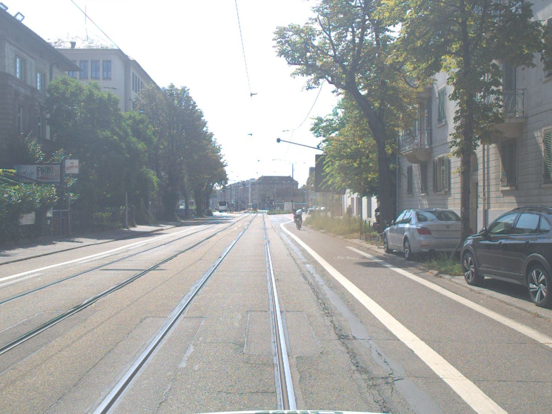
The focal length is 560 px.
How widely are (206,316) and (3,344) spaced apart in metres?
2.70

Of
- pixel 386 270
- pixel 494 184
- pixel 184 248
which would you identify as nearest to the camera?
pixel 386 270

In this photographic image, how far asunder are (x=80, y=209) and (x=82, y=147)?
5.46m

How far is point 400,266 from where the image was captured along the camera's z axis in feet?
49.1

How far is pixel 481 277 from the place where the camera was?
1112 centimetres

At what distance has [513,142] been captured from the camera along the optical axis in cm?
2096

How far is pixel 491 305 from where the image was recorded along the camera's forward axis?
30.2 feet

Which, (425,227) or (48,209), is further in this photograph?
(48,209)

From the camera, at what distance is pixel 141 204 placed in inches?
2129

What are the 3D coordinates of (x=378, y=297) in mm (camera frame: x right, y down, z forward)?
(1782, 1504, 9744)

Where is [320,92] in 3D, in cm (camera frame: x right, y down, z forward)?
(172, -422, 2160)

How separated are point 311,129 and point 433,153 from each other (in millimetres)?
13095

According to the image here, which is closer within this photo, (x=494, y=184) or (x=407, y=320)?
(x=407, y=320)

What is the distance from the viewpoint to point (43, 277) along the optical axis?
12.5 m

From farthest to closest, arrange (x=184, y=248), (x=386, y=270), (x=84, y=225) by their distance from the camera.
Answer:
1. (x=84, y=225)
2. (x=184, y=248)
3. (x=386, y=270)

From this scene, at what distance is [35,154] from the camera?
3077 centimetres

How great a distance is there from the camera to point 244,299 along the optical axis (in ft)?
30.3

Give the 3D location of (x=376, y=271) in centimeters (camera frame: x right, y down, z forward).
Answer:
(247, 151, 1372)

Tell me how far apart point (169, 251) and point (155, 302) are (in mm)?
11283

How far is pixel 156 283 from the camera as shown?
1135cm

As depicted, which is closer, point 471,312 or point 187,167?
point 471,312

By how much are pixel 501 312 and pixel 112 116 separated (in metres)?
35.0

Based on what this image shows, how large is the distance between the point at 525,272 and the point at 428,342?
151 inches
